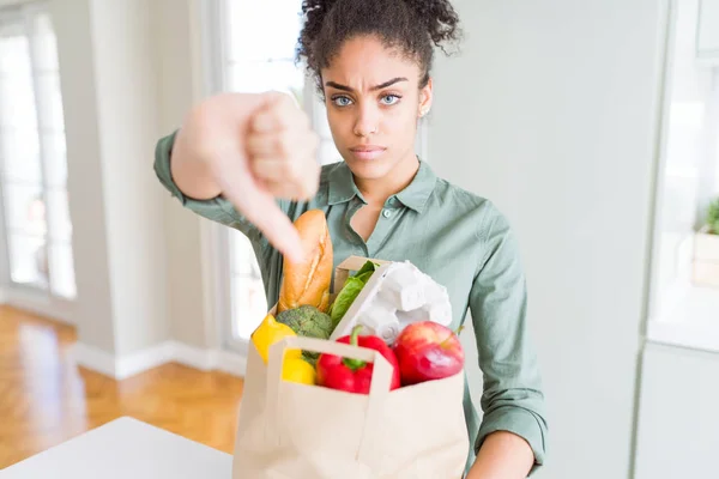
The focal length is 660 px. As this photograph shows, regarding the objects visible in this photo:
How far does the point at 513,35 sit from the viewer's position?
6.75 ft

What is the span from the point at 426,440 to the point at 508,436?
331mm

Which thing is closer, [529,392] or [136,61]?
[529,392]

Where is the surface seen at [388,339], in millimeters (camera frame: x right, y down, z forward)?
(32, 109, 716)

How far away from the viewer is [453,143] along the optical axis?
88.2 inches

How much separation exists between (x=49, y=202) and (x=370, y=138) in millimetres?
4007

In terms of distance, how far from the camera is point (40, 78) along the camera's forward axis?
4.31 m

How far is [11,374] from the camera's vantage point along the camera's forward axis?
361 cm

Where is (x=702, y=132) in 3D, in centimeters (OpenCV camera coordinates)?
(115, -36, 221)

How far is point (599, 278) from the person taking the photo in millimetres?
1979

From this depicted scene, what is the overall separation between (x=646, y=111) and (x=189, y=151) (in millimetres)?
1609

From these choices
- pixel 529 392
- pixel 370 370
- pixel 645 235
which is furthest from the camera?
pixel 645 235

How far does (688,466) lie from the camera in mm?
1854

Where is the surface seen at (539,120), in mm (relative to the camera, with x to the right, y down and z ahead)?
(560, -370, 2045)

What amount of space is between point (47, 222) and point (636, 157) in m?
3.84

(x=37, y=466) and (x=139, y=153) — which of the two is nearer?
(x=37, y=466)

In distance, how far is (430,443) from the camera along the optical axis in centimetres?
66

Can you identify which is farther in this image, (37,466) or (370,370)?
(37,466)

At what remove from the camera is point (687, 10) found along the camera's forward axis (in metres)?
1.82

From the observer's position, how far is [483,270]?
1.06 m

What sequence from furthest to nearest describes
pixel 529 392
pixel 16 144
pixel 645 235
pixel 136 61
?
pixel 16 144, pixel 136 61, pixel 645 235, pixel 529 392

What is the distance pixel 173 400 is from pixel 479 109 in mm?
2123

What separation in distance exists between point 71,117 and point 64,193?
96 centimetres
